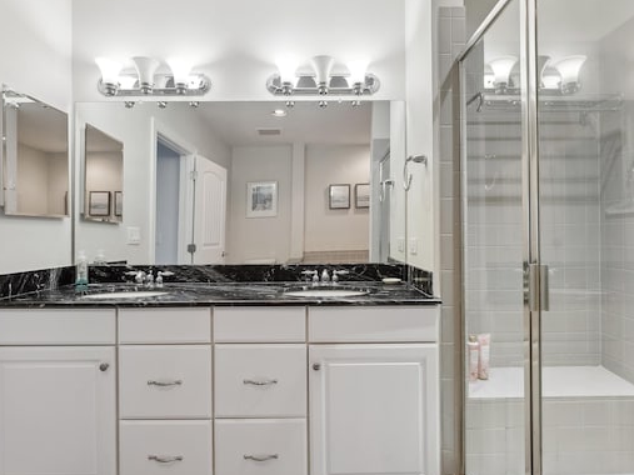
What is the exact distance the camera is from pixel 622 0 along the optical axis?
1.31 meters

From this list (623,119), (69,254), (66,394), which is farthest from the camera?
(69,254)

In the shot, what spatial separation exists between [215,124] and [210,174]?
258 mm

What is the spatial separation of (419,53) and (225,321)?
143 centimetres

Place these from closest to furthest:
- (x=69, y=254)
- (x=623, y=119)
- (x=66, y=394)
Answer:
(x=623, y=119), (x=66, y=394), (x=69, y=254)

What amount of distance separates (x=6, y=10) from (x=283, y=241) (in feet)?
5.07

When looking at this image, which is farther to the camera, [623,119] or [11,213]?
[11,213]

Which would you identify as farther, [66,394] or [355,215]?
[355,215]

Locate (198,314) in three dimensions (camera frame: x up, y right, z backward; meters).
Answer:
(-0.29, -0.45, -2.01)

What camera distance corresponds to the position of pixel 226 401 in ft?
6.56

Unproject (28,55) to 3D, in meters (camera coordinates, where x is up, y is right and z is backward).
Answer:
(0.79, -1.25, -2.30)

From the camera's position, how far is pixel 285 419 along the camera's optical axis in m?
2.01

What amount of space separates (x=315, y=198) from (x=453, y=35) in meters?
1.04

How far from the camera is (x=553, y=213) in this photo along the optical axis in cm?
149

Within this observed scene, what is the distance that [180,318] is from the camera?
2.01 meters

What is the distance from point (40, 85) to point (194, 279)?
1.14 meters

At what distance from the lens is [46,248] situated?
8.02 feet

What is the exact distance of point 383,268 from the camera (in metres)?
2.69

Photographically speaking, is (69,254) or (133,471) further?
(69,254)

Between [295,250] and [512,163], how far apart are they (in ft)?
4.37

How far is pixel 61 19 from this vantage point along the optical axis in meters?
2.60

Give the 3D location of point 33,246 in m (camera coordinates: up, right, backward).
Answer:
(-0.04, -1.25, -2.33)

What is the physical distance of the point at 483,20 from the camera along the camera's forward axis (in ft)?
6.62
